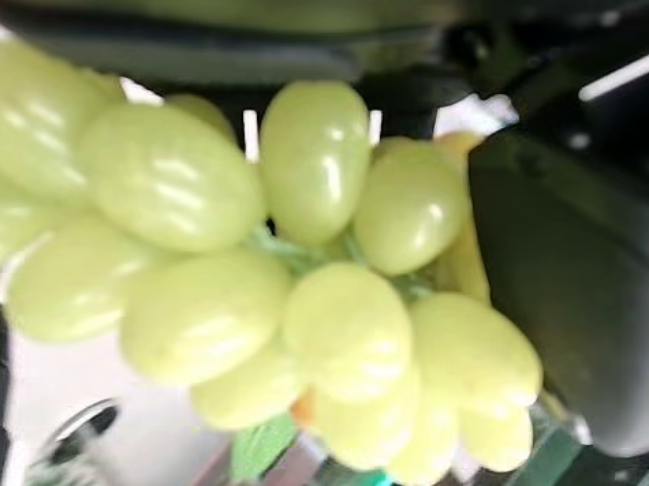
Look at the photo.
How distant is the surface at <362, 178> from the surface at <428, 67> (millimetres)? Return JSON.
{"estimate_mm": 20}
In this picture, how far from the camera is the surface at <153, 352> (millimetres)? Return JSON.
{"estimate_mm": 59}
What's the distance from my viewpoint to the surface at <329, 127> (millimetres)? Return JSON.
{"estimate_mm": 65}
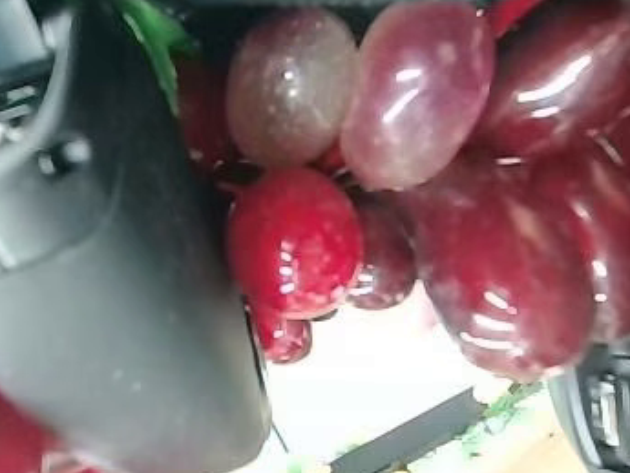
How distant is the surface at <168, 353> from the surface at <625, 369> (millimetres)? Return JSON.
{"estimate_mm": 109}
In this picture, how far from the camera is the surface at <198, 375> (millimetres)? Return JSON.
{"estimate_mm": 74}
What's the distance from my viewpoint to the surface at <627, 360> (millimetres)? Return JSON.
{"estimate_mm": 134}
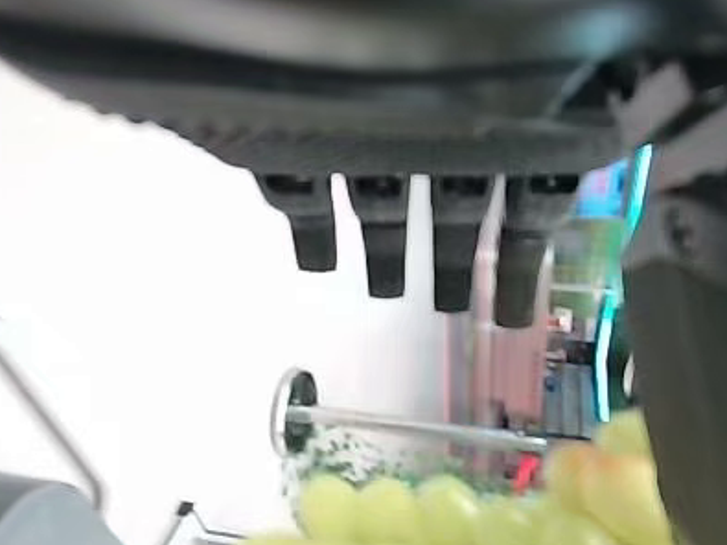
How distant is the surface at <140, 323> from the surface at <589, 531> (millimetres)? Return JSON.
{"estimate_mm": 1064}
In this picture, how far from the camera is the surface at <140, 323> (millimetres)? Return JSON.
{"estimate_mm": 1082}
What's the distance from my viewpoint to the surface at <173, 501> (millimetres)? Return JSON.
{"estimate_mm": 1168}
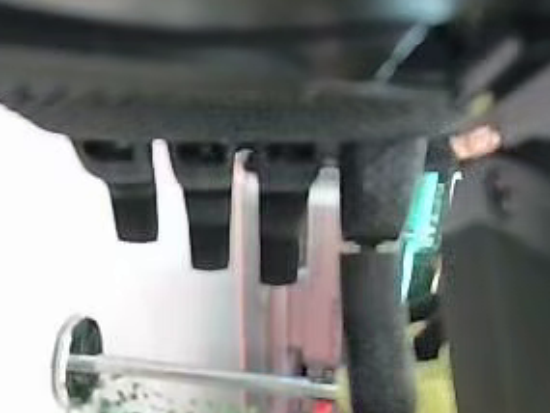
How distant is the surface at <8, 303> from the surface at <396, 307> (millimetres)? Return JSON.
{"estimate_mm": 1304}
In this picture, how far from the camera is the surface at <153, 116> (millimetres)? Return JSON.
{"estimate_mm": 73}
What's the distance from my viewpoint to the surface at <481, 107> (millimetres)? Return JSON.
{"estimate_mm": 67}
